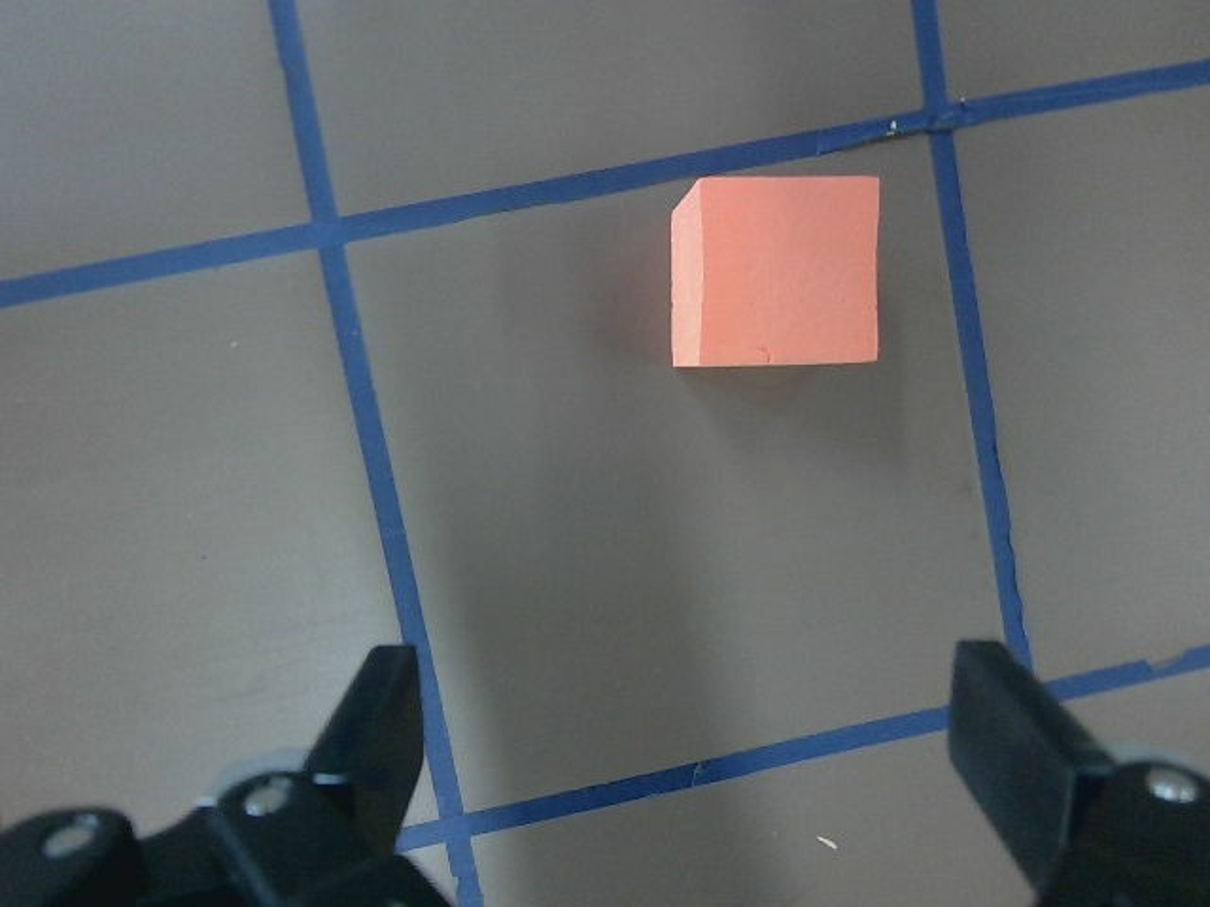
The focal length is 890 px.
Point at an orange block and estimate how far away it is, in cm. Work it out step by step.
Location: (776, 254)
Endpoints: (775, 178), (775, 363)
Span in pixels = 363 − 178 = 185 px
Physical span ≈ 6.2 cm
Distance from the camera = focal length × physical span / span in pixels = 890 × 6.2 / 185 = 29.8 cm
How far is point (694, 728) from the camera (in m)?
0.37
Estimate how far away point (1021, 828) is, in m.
0.12
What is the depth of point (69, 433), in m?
0.34
